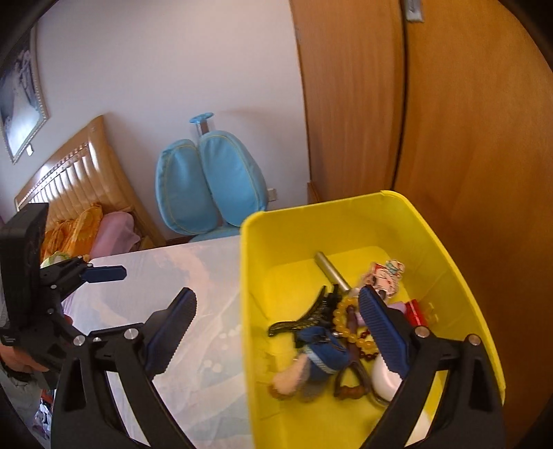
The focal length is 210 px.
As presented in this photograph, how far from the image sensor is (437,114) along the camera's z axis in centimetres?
20.5

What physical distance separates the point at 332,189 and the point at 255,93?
578mm

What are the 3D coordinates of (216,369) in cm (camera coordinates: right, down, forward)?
(-8.9, 19.5, 24.1)

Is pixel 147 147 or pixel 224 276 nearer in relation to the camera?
pixel 224 276

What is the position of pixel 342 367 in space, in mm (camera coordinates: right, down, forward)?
(67, 147, 184)

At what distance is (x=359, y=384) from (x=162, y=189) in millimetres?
818

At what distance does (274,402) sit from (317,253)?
236 mm

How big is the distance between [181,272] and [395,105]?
0.490 metres

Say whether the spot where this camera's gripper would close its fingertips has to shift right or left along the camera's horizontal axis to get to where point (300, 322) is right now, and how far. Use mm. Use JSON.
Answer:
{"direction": "right", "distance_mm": 26}

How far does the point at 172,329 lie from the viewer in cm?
8.0

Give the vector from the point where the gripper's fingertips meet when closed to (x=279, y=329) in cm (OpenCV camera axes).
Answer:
(-0.1, 9.6, 12.9)

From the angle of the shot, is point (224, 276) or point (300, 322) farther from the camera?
point (224, 276)

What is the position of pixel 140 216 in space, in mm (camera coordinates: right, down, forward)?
(-860, -85, 1112)

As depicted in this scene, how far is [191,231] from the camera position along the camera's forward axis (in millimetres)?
838

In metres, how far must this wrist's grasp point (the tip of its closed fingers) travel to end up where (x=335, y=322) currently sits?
0.158

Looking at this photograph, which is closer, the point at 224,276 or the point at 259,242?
the point at 259,242

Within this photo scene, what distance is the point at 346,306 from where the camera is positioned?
262 mm

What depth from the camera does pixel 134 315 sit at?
30.9 centimetres

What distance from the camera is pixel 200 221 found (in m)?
0.823

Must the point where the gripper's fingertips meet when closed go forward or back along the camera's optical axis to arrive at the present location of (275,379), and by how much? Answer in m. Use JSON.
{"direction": "forward", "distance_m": 0.051}

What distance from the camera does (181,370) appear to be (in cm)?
23.8

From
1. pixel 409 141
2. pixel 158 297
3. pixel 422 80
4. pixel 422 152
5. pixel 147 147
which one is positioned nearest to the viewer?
pixel 422 80

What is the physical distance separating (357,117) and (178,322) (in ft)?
1.676

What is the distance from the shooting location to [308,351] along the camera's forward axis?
19.1cm

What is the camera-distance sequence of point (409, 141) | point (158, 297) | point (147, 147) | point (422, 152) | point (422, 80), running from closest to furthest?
1. point (422, 80)
2. point (422, 152)
3. point (409, 141)
4. point (158, 297)
5. point (147, 147)

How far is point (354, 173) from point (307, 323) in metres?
0.427

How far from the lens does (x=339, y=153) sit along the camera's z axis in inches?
24.02
